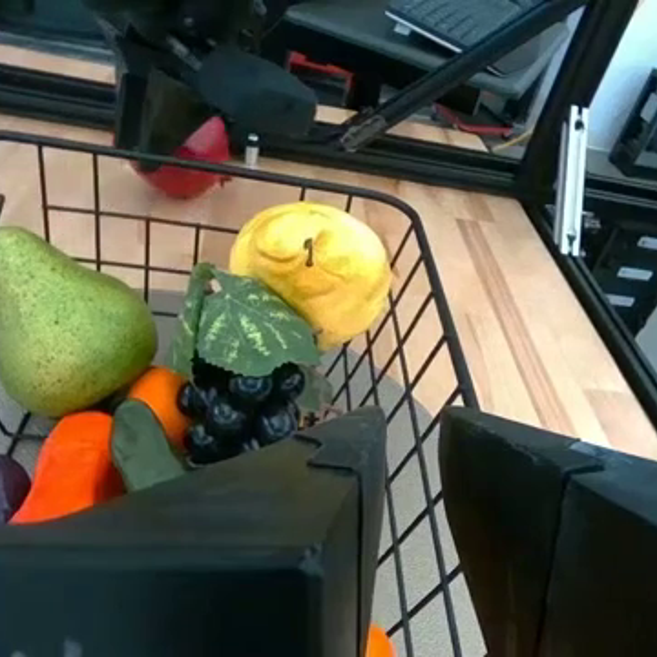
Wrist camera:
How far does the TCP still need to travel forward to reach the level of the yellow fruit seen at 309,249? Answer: Roughly 16.0 cm.
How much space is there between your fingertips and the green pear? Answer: My estimate: 19.2 cm.
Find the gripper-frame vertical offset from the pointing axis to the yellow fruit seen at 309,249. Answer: I'd say 0.2 cm up.
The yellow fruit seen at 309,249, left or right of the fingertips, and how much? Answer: Maybe 3.3 cm to the left.
